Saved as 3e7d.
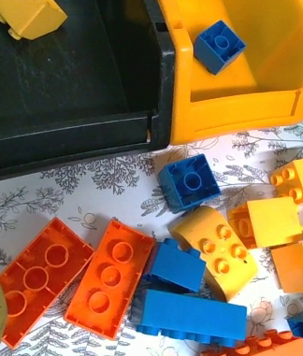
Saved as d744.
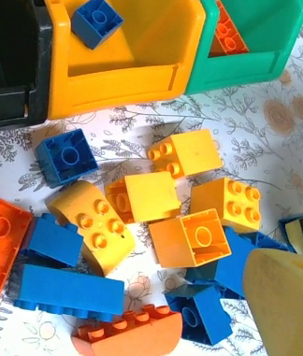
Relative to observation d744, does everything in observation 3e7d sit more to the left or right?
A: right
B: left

A: right

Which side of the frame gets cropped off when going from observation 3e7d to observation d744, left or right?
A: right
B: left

B: left

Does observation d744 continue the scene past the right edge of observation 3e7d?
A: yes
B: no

A: yes

